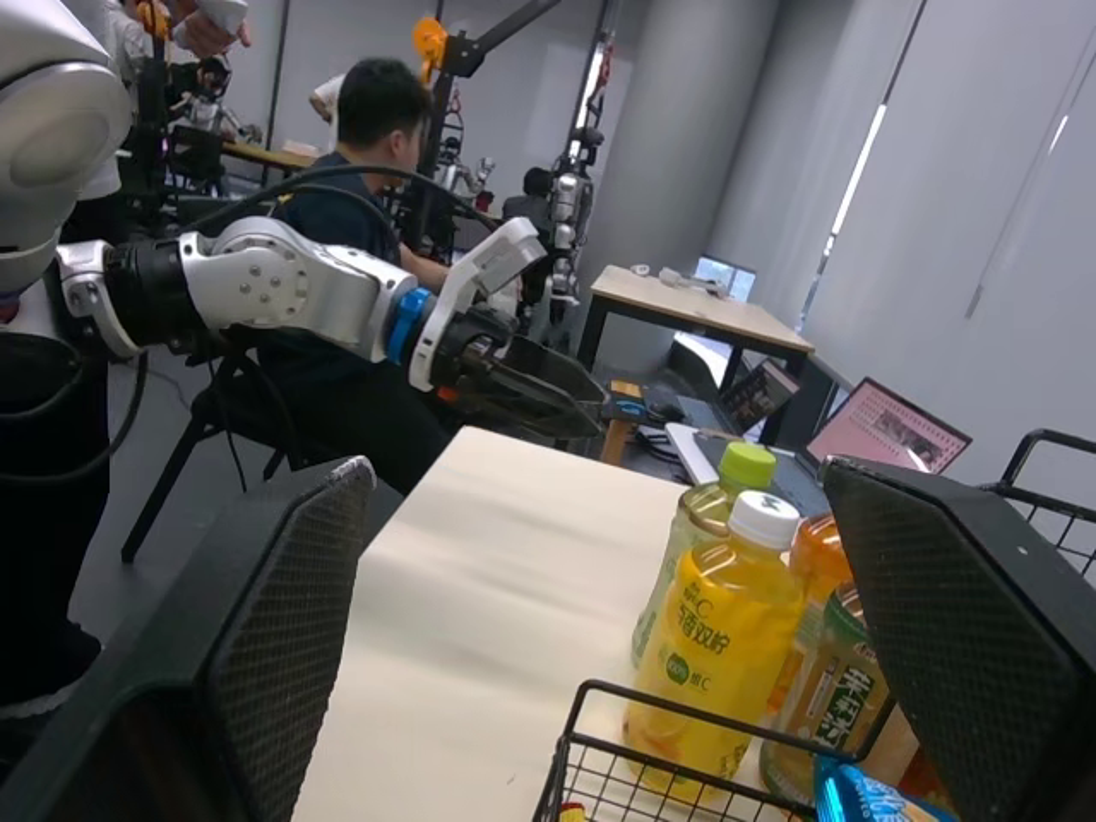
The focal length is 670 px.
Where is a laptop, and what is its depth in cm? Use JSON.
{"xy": [877, 423], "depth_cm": 123.8}
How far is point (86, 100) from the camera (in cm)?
27.7
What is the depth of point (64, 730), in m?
0.055
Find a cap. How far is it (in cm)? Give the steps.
Location: (762, 518)
Opposite edges: (733, 509), (794, 530)
Apparent size = sqrt((794 - 733)**2 + (530 - 509)**2) = 65 px
True size ~ 2.9 cm
Depth = focal length * true size / apparent size = 670 * 2.9 / 65 = 29.9 cm
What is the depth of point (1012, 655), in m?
0.063
